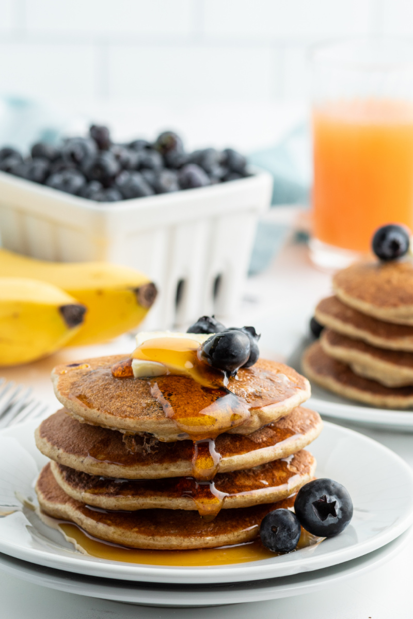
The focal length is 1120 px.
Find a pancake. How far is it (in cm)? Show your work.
Location: (169, 454)
Edge pixels: (40, 449), (317, 434)
Size in the image = sqrt((317 - 40)**2 + (449 - 434)**2) = 277 px
Actual size ~ 8.5 cm
Distance from the camera = focal length * actual size / size in the image = 1120 * 8.5 / 277 = 34.4 cm
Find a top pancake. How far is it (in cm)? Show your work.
Location: (148, 412)
Edge pixels: (58, 395), (308, 395)
Size in the image = 308 - 58 = 250 px
Actual size ~ 7.7 cm
Distance from the camera = focal length * actual size / size in the image = 1120 * 7.7 / 250 = 34.5 cm
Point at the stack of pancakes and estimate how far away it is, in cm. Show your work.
Location: (164, 461)
Edge pixels: (43, 469), (316, 437)
Size in the image = sqrt((316 - 43)**2 + (469 - 437)**2) = 275 px
Actual size ~ 8.4 cm
Distance from the camera = focal length * actual size / size in the image = 1120 * 8.4 / 275 = 34.2 cm
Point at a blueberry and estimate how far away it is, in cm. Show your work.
Location: (323, 507)
Edge pixels: (304, 485), (343, 530)
Size in the image = sqrt((343 - 304)**2 + (530 - 485)**2) = 60 px
Actual size ~ 1.8 cm
Distance from the camera = focal length * actual size / size in the image = 1120 * 1.8 / 60 = 33.6 cm
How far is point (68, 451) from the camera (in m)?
0.345
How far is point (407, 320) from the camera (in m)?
0.476
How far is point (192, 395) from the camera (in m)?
0.338
